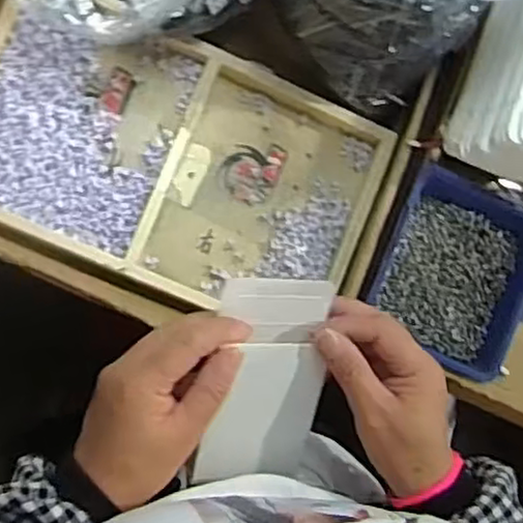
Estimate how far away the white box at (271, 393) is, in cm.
43.4
